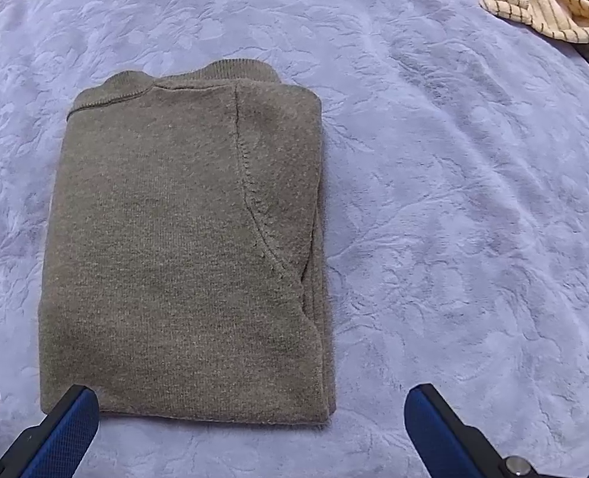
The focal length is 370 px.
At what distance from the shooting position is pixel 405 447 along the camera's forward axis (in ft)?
0.680

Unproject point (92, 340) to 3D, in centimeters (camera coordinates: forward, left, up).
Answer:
(19.1, 12.2, -6.0)

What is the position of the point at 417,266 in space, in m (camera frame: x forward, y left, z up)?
(0.257, -0.090, -0.018)

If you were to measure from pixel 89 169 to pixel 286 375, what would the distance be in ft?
0.664

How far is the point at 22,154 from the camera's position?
0.295 meters

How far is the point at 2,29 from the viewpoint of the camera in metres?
0.350

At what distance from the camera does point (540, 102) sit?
319mm

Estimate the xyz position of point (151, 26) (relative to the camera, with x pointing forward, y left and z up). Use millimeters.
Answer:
(339, 149, 245)

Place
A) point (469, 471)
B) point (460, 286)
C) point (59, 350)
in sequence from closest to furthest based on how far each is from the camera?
point (469, 471), point (59, 350), point (460, 286)

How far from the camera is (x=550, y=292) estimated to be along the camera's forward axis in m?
0.252

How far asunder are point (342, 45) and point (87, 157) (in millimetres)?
261

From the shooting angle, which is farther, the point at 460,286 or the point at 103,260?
the point at 460,286

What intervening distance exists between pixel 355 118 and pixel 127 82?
7.95 inches

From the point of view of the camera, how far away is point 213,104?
27.0 cm

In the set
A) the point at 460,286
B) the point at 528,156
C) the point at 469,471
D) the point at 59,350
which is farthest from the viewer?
the point at 528,156

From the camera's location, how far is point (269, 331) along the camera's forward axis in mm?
211

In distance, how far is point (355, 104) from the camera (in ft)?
0.999

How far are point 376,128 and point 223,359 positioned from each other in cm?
21.8

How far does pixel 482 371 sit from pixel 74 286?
0.289 metres

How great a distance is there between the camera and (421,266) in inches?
10.12

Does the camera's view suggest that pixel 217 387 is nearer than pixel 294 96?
Yes

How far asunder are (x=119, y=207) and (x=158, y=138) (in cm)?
6.8

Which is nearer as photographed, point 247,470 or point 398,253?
point 247,470
